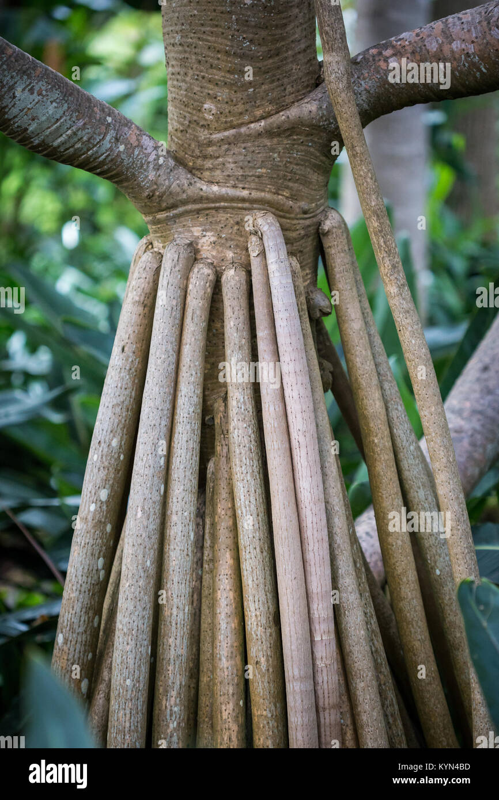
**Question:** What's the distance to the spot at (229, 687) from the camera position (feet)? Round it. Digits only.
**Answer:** 5

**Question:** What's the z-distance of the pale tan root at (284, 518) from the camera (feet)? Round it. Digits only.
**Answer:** 5

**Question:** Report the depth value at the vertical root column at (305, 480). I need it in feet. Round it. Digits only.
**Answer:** 5

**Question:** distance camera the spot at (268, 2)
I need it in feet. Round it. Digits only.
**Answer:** 5

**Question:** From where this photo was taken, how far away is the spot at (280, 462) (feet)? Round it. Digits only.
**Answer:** 5

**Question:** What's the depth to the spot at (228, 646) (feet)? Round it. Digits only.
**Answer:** 5

